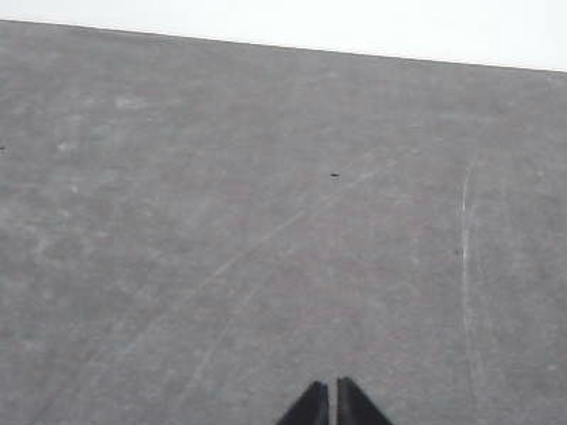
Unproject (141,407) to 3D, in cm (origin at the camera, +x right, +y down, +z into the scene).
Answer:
(-5.8, 7.9, 26.3)

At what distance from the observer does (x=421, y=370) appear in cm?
28.9

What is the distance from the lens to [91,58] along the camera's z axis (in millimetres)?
619

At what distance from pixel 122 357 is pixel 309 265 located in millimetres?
114

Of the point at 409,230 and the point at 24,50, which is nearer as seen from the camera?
the point at 409,230

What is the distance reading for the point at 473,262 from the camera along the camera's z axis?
1.207 ft

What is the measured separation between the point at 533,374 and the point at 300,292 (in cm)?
12.1

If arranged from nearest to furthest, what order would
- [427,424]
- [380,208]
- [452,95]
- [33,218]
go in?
[427,424] < [33,218] < [380,208] < [452,95]

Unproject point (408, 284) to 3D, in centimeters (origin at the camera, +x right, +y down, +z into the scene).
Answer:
(6.8, 3.9, 34.5)

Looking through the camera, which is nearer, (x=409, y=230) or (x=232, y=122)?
(x=409, y=230)

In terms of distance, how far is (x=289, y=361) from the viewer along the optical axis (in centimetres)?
28.9

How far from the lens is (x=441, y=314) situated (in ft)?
1.063

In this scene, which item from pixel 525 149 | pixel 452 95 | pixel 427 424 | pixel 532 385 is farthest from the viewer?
pixel 452 95

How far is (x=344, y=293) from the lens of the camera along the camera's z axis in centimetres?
33.5

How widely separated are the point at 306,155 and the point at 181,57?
0.230m

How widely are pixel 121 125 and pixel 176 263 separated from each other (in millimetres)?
185

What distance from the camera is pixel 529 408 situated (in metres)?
0.271

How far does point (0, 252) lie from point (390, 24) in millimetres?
471

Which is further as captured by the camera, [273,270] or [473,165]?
[473,165]

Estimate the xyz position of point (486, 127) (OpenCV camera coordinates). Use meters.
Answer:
(0.175, -0.073, 0.547)

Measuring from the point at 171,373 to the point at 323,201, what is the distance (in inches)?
6.92

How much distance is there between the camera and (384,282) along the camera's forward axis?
0.346 metres

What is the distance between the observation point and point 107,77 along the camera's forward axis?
581 millimetres
